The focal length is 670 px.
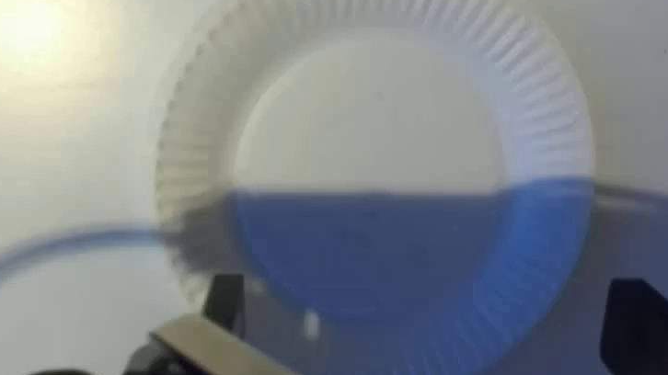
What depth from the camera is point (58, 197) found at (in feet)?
1.007

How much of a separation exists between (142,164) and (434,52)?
15.2cm

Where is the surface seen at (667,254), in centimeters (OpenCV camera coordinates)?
(18.2, 3.7, 37.9)

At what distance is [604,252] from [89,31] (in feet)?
0.935

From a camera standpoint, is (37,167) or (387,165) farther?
(387,165)

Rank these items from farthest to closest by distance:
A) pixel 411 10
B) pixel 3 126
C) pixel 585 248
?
pixel 585 248
pixel 411 10
pixel 3 126

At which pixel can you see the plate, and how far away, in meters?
(371, 120), 0.334 meters

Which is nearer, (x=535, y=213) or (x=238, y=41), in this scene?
(x=238, y=41)

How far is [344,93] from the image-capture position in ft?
1.081

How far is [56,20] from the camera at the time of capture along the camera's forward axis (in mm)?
297

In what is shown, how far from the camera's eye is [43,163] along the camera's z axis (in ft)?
0.996

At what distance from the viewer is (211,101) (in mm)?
317

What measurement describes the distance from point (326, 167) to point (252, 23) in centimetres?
7.7

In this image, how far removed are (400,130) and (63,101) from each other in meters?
0.160

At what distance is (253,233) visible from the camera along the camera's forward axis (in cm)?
32.8

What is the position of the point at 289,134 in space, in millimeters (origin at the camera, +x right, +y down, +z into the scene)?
(-22, -26, 326)

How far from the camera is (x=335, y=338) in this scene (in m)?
0.339

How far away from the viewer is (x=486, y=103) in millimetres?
346
